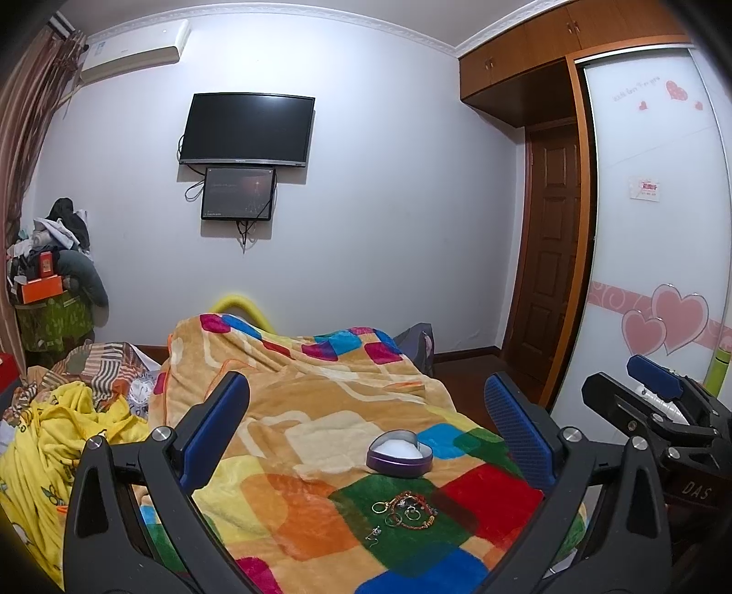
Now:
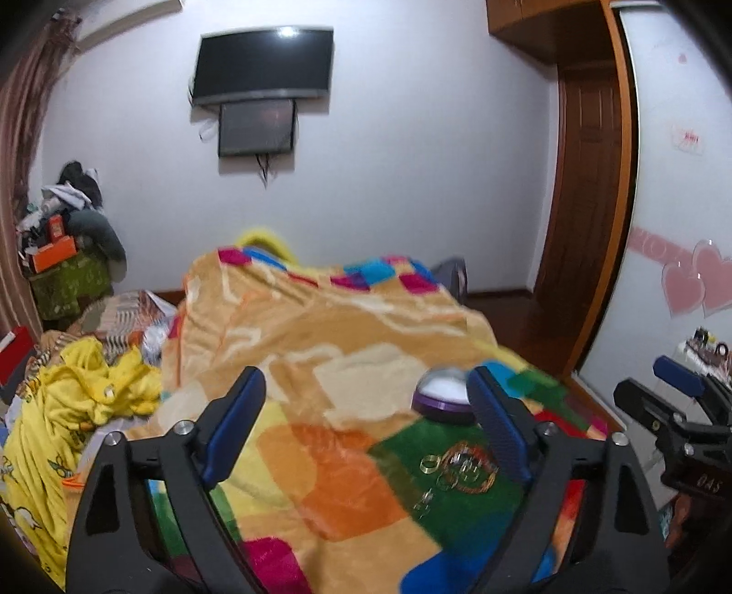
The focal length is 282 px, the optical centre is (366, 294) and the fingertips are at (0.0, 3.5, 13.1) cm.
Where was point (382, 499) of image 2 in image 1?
[339, 532]
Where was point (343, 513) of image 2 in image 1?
[308, 540]
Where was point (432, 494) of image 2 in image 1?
[380, 530]
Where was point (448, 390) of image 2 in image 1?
[399, 450]
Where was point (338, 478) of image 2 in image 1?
[304, 515]
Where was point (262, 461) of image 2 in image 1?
[245, 501]
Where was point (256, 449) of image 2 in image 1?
[241, 492]
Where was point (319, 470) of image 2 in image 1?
[290, 509]
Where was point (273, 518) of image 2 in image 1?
[255, 543]
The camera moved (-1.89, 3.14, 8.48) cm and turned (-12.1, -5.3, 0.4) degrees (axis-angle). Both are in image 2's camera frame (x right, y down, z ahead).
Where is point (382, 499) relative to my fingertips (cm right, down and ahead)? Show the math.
Match in image 1: (339, 532)
Lens distortion: too large to triangulate
Depth: about 20.5 cm
Right of the camera: about 1.4 cm
Down from the camera: about 18.6 cm
From the fingertips = (right, down, depth) - fingertips = (1.4, 18.6, 20.5) - (0.0, 3.5, 13.1) = (1.4, 15.1, 7.4) cm
Between the fingers? no
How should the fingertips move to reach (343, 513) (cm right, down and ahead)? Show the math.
Match in image 1: (308, 540)
Lens distortion: too large to triangulate
Depth: about 18.4 cm
Right of the camera: about -2.0 cm
Down from the camera: about 18.5 cm
From the fingertips = (right, down, depth) - fingertips = (-2.0, 18.5, 18.4) - (0.0, 3.5, 13.1) = (-2.0, 15.0, 5.3) cm
Between the fingers? no
